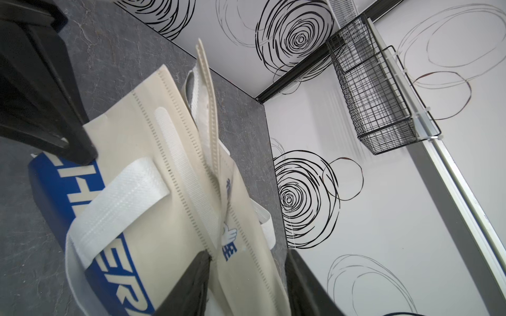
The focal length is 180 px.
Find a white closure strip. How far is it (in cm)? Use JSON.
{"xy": [180, 157], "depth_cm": 10.9}
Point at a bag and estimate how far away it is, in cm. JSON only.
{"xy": [171, 206], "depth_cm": 11.1}
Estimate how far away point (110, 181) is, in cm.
12.7
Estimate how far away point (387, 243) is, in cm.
44.0
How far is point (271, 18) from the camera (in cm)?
53.8
